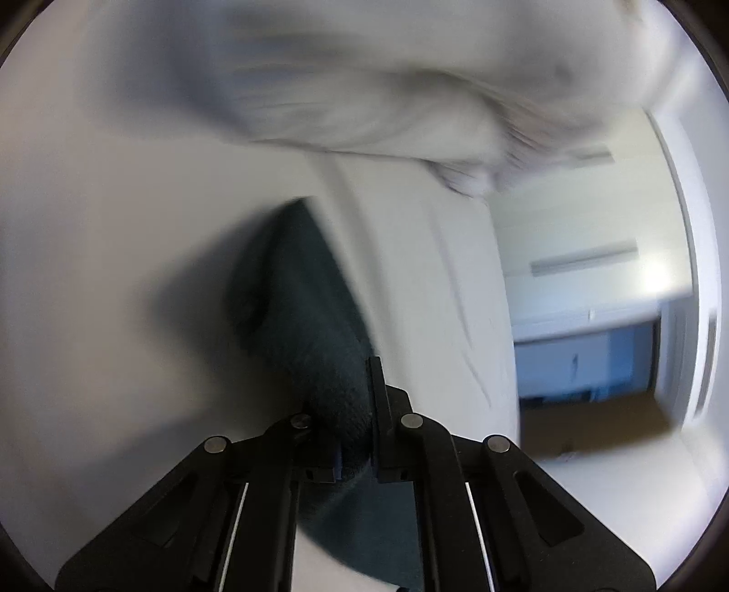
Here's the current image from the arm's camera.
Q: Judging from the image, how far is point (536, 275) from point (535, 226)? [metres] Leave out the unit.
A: 0.39
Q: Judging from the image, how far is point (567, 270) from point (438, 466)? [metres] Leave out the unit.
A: 2.37
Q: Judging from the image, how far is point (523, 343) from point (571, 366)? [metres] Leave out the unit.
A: 1.16
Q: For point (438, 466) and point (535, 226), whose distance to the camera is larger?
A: point (535, 226)
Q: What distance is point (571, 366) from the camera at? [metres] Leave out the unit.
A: 2.74
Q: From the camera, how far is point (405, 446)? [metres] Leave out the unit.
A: 0.08
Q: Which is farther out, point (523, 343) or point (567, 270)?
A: point (523, 343)
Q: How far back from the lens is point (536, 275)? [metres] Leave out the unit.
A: 1.93
